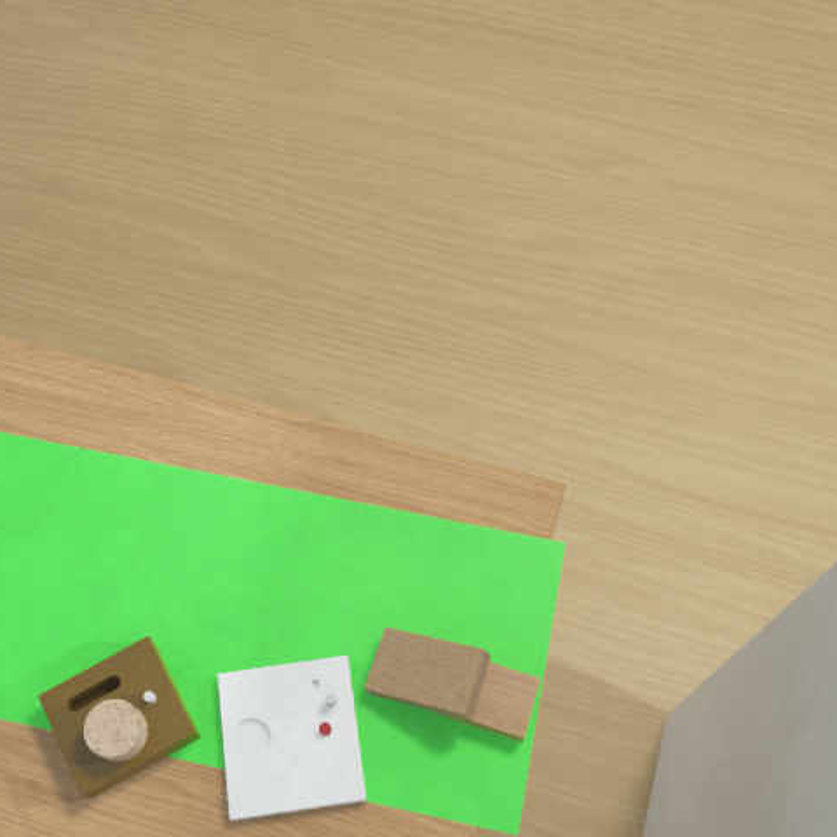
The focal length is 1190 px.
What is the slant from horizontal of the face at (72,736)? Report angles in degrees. 0°.
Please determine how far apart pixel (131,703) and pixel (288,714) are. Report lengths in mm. 117 mm.
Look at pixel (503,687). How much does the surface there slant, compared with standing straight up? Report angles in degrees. 90°.
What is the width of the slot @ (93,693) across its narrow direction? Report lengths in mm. 11 mm.
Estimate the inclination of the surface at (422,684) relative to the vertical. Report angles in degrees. 67°.
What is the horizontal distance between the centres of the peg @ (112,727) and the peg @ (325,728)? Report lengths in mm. 151 mm.
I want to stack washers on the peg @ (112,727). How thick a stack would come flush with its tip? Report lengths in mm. 24 mm.
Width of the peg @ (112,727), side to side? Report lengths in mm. 41 mm.
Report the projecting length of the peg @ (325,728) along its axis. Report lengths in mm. 6 mm.
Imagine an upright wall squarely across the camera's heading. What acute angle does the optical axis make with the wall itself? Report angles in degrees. 23°.
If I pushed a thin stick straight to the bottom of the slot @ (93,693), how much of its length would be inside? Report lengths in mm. 21 mm.
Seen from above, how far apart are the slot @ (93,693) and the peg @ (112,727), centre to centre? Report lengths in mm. 37 mm.
